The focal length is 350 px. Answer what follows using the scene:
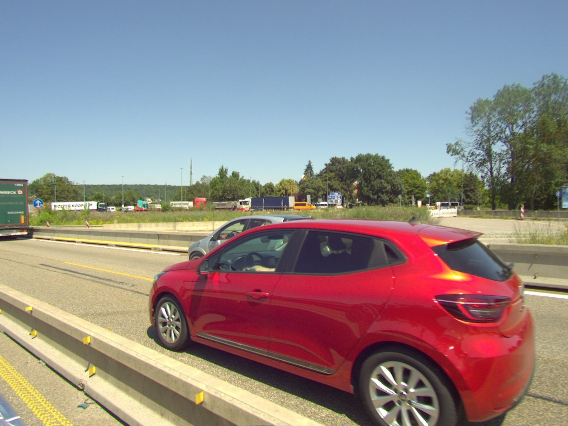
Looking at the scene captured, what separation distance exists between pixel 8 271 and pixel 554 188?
223ft

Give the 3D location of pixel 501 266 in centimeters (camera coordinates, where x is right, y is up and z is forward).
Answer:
(126, -30, 214)

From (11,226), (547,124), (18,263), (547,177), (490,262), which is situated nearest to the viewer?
(490,262)

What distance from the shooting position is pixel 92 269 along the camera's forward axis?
9921 mm

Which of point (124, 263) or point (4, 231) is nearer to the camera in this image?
point (124, 263)

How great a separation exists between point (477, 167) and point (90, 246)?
54292 millimetres

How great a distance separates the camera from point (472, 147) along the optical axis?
5807 centimetres

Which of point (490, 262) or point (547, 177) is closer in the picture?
point (490, 262)

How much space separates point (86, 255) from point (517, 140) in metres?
54.7

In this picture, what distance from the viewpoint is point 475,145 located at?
58152mm

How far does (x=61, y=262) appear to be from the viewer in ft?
38.4

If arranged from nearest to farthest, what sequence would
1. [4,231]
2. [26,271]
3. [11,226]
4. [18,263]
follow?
[26,271], [18,263], [11,226], [4,231]

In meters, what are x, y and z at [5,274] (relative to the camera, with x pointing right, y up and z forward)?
(-7.55, -1.61, 9.18)

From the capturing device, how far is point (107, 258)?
12.2 m

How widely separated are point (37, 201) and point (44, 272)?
22.3 meters

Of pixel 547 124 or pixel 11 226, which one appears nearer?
pixel 11 226

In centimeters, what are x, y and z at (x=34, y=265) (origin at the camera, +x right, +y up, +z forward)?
(-801, -164, 1094)

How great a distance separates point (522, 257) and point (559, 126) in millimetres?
59733

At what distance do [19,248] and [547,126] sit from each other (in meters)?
55.7

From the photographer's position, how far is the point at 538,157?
50.1m

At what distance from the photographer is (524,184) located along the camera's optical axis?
50697 millimetres

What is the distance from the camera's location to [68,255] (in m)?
14.0

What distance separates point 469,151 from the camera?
59.0 meters
